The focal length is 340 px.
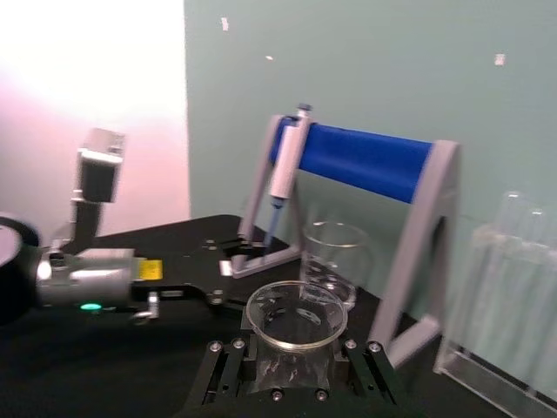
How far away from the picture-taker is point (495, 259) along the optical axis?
36.2 centimetres

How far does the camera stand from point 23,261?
0.981 feet

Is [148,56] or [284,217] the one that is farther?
[148,56]

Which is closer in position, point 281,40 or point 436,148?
point 436,148

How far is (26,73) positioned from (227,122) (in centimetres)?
46.3

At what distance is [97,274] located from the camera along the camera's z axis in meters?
0.316

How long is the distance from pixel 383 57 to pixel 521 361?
430 mm

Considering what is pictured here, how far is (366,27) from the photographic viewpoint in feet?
1.633

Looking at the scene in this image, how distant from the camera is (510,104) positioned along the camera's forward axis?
14.66 inches

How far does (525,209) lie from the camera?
1.090 feet

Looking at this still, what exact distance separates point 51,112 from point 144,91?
228 millimetres

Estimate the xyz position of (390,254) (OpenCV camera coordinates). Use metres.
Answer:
(0.179, 0.071, 0.536)

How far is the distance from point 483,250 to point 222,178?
67.4 centimetres

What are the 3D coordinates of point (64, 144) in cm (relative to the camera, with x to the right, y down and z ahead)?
(-53.5, -16.3, 85.9)

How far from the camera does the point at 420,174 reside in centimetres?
36.7

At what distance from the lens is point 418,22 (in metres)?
0.438

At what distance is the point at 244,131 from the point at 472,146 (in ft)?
1.655

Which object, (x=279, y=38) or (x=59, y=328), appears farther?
(x=279, y=38)

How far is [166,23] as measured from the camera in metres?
0.900

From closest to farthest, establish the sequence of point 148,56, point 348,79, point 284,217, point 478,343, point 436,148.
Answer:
1. point 436,148
2. point 478,343
3. point 348,79
4. point 284,217
5. point 148,56

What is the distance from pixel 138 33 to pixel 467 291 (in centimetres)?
92.5

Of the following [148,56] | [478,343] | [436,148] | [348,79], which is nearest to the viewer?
[436,148]

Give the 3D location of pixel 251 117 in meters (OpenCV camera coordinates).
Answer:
(-0.054, -0.203, 0.763)
